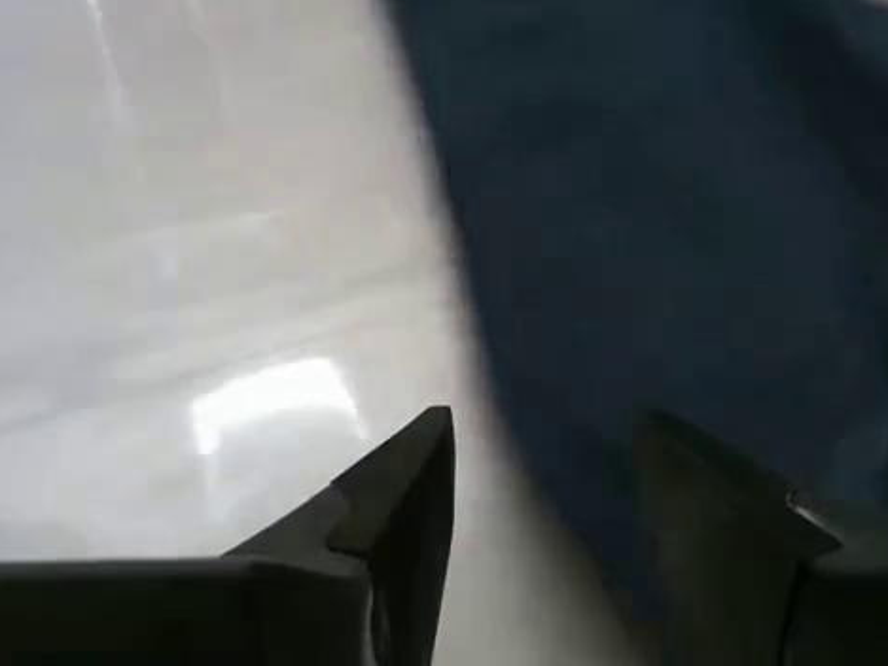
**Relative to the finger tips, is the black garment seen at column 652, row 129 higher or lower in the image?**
higher

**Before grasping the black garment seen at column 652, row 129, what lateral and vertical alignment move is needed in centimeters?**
5.2 cm right, then 4.8 cm up

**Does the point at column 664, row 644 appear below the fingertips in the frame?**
yes

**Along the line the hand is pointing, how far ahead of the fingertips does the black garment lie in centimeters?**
14.8 cm

